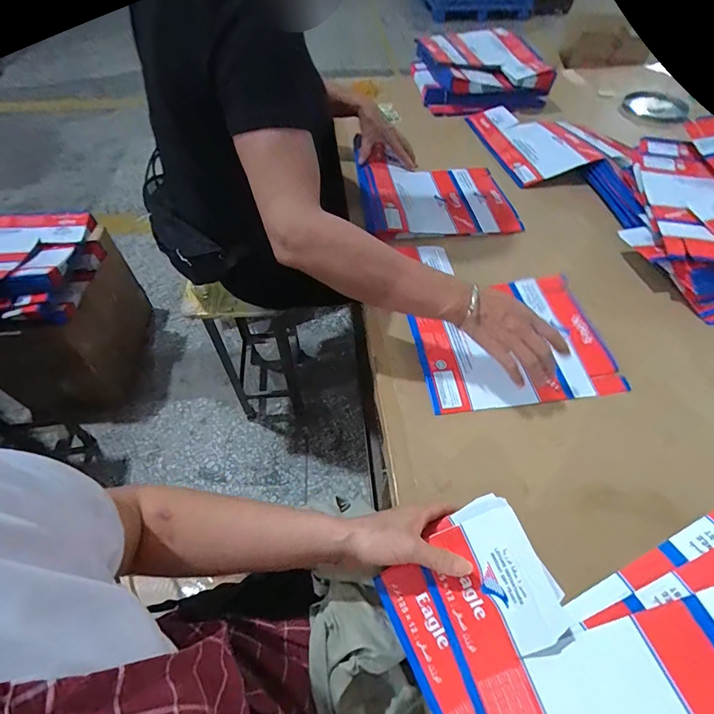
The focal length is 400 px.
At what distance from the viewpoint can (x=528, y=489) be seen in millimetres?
499

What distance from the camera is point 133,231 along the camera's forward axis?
5.570 feet

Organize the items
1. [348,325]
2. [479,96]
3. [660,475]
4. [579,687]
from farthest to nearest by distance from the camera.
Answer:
[348,325] → [479,96] → [660,475] → [579,687]

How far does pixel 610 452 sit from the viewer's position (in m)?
0.526

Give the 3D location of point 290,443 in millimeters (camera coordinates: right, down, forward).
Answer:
(-215, 278, 1275)

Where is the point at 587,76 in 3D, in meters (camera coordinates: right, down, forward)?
(0.707, -0.862, 1.218)

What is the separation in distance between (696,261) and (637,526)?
0.457 meters

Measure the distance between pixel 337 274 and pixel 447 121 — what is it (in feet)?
2.872

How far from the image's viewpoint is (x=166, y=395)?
137.8 centimetres

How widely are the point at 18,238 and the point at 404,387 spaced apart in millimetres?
1077

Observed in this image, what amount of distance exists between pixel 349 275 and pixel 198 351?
1136 millimetres

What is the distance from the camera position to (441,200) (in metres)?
0.861

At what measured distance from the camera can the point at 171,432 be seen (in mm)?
1270

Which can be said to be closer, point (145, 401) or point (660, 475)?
point (660, 475)

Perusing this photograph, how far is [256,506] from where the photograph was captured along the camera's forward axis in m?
0.366

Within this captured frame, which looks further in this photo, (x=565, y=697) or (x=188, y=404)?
(x=188, y=404)

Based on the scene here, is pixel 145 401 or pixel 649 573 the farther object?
pixel 145 401

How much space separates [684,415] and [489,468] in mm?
297

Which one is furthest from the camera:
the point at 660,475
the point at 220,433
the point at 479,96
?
the point at 220,433

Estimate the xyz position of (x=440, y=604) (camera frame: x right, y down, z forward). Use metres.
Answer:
(0.080, 0.238, 0.381)

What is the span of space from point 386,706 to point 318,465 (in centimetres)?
82.2

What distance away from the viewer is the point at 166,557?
14.08 inches

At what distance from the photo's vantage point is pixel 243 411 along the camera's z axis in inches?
51.81
